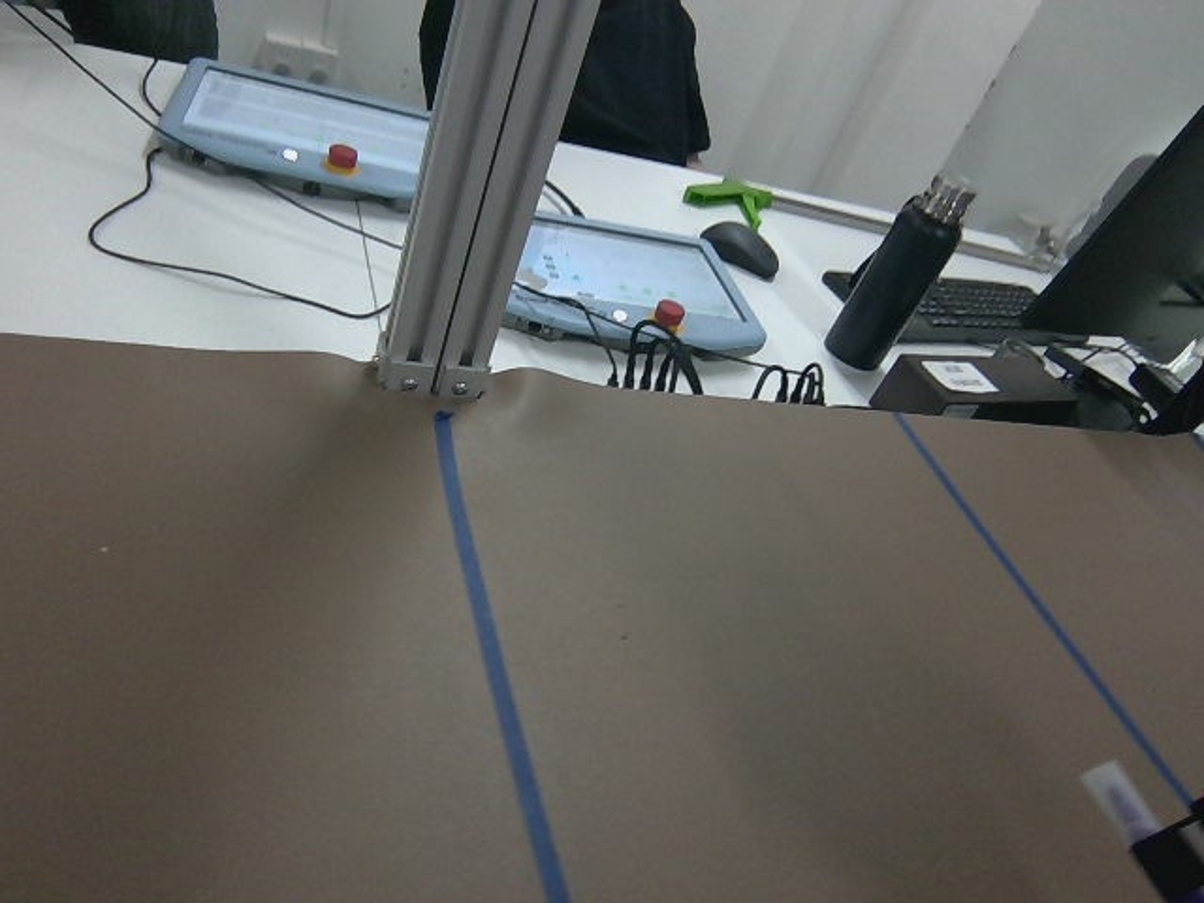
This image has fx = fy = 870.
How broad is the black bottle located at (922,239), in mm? 67 millimeters
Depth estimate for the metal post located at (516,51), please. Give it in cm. 41.8 centimeters
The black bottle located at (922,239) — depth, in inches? 35.9 inches
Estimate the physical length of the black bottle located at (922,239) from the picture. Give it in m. 0.222 meters
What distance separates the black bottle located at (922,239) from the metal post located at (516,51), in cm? 62.1 centimeters
